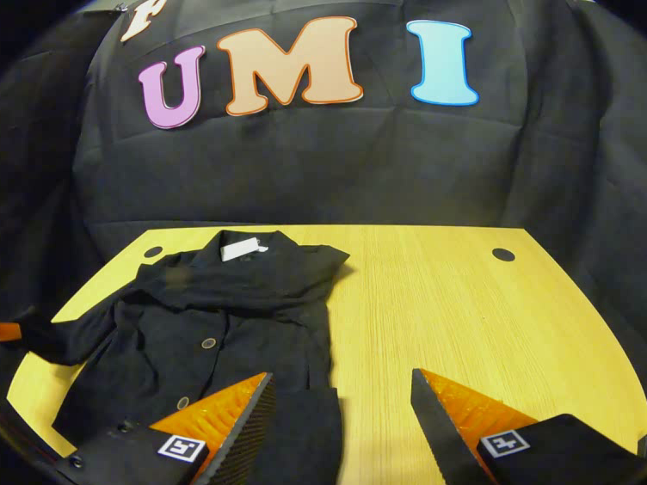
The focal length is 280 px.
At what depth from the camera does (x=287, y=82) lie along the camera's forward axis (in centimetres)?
59.8

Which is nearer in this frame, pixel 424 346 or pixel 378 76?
pixel 424 346

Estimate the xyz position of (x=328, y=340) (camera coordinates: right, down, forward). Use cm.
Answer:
(0.5, 13.8, 33.8)

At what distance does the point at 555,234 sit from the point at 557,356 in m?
0.571

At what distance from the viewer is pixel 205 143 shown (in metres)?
0.712

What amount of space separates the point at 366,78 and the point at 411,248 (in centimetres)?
47.2

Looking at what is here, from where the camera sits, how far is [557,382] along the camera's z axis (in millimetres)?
221

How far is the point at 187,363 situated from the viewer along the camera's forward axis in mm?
295

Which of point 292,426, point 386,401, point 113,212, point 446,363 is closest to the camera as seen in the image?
point 292,426

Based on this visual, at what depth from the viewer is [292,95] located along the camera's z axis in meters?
0.616

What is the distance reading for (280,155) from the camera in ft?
2.310

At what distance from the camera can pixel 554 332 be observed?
301 mm

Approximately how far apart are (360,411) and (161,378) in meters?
0.246

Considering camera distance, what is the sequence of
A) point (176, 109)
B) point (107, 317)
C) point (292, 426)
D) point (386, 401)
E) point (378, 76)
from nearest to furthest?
point (292, 426) < point (386, 401) < point (107, 317) < point (378, 76) < point (176, 109)

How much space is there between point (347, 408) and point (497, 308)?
0.290m

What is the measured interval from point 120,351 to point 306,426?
0.298m

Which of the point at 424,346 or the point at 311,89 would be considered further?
the point at 311,89

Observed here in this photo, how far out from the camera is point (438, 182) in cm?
65.7

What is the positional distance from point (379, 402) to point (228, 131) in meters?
0.763

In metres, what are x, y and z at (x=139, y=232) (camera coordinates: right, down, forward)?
(-0.666, -0.068, 0.875)

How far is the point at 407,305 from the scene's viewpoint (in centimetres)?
39.7

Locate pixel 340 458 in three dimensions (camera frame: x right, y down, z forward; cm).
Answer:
(1.2, 22.0, 18.5)

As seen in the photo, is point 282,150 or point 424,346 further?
point 282,150
